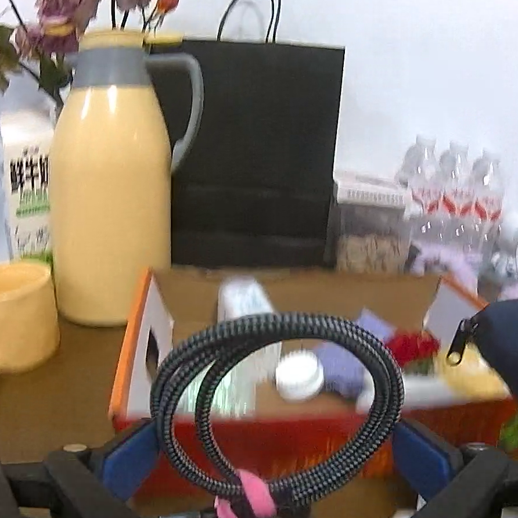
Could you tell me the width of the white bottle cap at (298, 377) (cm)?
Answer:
about 4.0 centimeters
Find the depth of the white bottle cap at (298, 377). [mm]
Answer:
about 351 millimeters
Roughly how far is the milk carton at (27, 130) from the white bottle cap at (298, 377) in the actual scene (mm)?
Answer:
about 437 millimeters
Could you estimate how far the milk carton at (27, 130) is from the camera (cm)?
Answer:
about 43.4 centimeters
